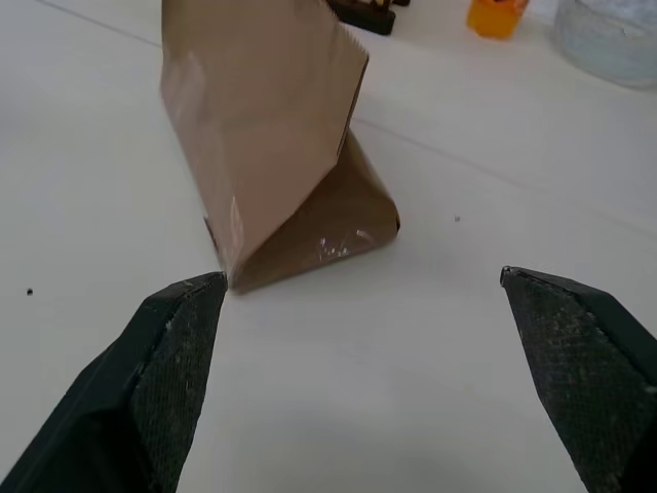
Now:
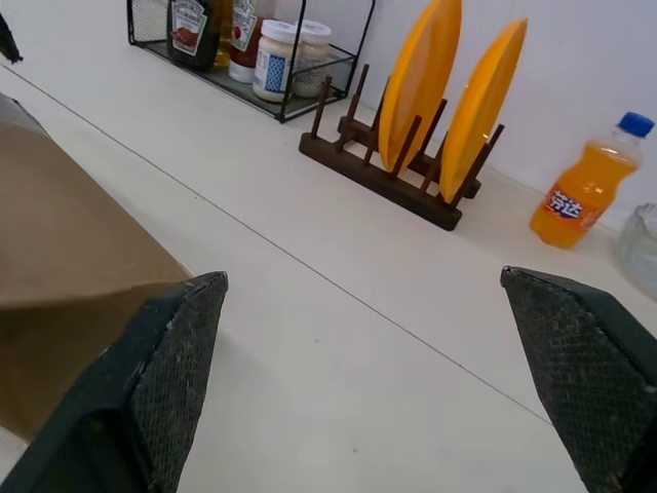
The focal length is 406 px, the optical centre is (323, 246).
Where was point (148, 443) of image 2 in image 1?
on the gripper
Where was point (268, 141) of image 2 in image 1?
out of view
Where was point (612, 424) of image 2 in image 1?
on the gripper
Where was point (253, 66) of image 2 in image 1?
out of view
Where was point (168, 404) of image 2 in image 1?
on the gripper
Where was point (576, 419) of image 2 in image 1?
on the gripper
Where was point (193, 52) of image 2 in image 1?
out of view
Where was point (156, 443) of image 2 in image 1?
on the gripper
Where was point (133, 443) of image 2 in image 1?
on the gripper
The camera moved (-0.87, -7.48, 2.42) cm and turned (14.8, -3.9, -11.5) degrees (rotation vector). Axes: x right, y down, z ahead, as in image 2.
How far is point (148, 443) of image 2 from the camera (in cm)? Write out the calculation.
Match in image 1: it moves with the camera, so can't triangulate
Depth ≈ 6.1 cm
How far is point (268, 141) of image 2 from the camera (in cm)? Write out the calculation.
Match in image 1: out of view, so can't triangulate
Depth ≈ 50.4 cm
